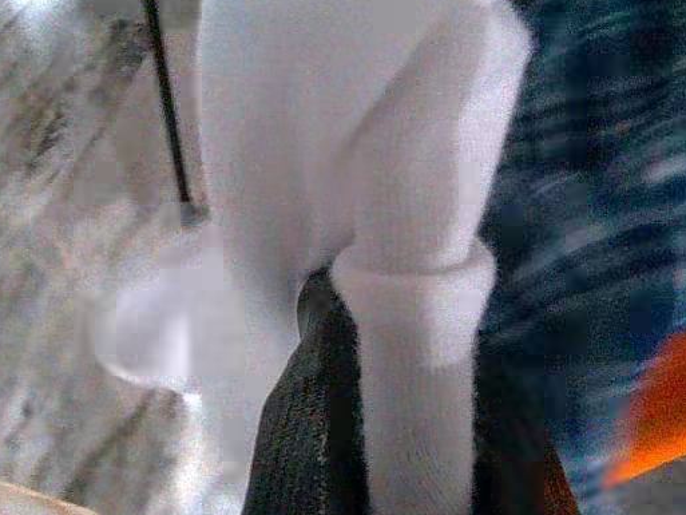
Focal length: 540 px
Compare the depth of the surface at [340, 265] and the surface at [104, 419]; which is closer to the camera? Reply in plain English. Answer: That would be the surface at [340, 265].
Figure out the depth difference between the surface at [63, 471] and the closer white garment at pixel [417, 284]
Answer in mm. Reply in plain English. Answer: Around 605mm deeper.
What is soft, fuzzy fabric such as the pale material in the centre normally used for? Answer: Such fabric is normally used for making clothing that keeps a person warm.
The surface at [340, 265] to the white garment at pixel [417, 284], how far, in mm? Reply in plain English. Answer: The distance is about 10mm.
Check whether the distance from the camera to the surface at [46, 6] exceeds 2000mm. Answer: No
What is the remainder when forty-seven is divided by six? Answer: The remainder is five, since six times seven is forty-two.
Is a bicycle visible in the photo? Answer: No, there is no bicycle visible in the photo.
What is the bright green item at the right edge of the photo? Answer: The bright item there is orange, not green.
